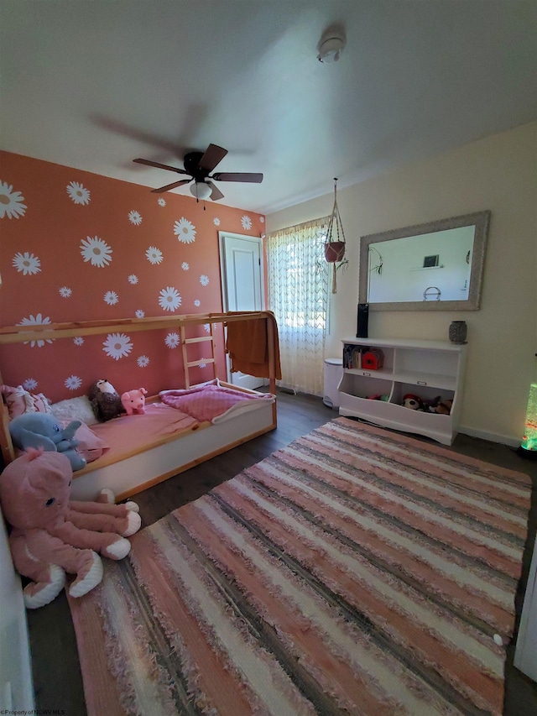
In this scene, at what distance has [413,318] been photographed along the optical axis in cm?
271

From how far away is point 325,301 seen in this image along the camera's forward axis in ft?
10.9

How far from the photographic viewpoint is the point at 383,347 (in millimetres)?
2779

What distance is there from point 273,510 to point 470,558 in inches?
40.3

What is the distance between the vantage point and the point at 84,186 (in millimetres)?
2383

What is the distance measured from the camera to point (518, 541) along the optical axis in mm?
1394

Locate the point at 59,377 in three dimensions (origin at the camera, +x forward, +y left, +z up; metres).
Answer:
(2.38, 1.86, -0.17)

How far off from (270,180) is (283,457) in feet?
8.84

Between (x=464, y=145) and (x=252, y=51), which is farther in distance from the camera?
(x=464, y=145)

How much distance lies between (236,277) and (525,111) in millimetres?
2847

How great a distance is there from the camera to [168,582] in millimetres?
1247

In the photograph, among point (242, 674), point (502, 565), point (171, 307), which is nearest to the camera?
point (242, 674)

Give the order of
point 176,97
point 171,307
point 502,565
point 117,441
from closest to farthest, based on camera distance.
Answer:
point 502,565 < point 176,97 < point 117,441 < point 171,307

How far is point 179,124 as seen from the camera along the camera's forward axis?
71.7 inches

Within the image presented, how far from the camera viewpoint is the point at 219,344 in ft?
11.6

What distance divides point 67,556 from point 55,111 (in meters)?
2.50

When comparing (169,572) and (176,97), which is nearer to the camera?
(169,572)

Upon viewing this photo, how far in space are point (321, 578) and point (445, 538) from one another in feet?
2.37

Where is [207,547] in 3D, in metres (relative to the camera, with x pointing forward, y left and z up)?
(1.42, 0.32, -1.01)

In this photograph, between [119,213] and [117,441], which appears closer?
[117,441]

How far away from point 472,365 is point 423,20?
230 cm

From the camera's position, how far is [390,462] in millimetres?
2084

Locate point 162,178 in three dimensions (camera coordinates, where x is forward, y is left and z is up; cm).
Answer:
(259, 103, 174)
